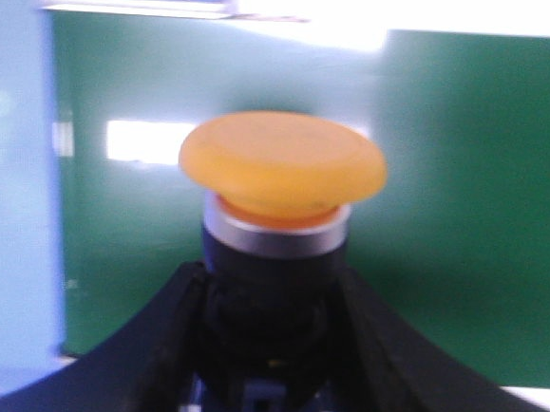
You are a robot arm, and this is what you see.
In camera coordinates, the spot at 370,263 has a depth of 205 millimeters.
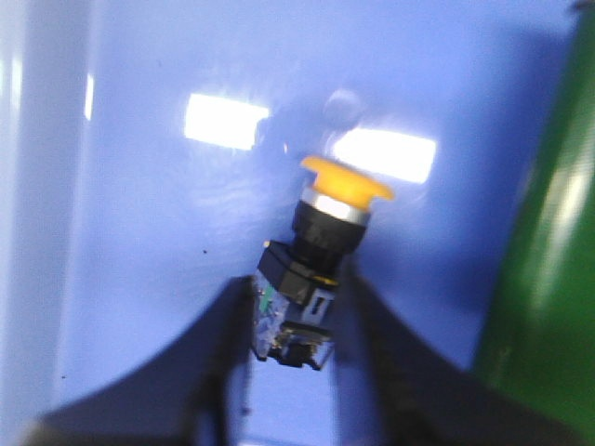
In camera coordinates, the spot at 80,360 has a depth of 220 millimeters.
